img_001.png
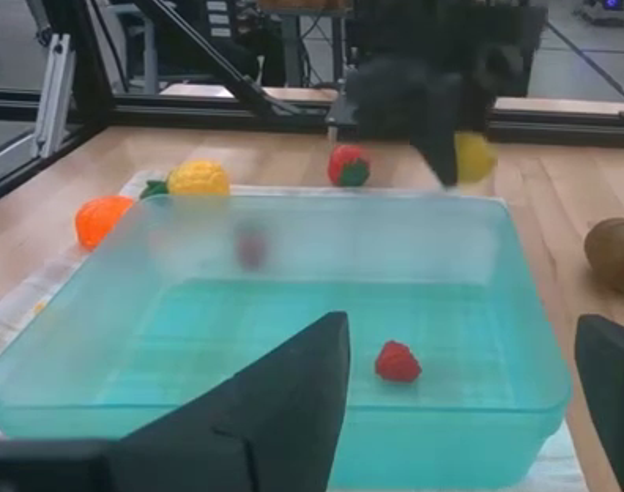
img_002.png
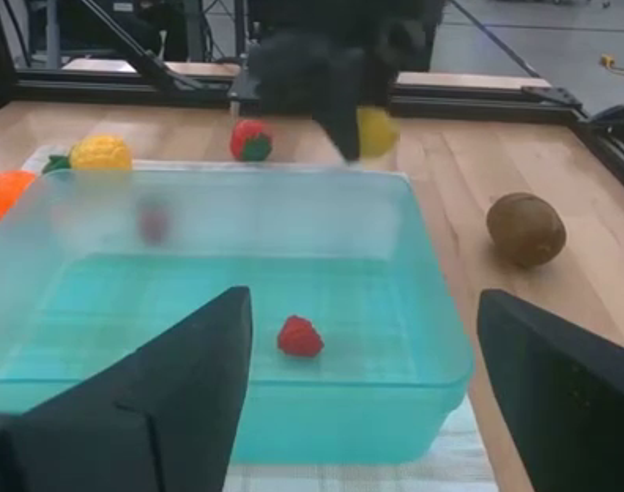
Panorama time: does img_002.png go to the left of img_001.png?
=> no
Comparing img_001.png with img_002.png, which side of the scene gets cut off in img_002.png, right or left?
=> left
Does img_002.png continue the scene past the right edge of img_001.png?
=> yes
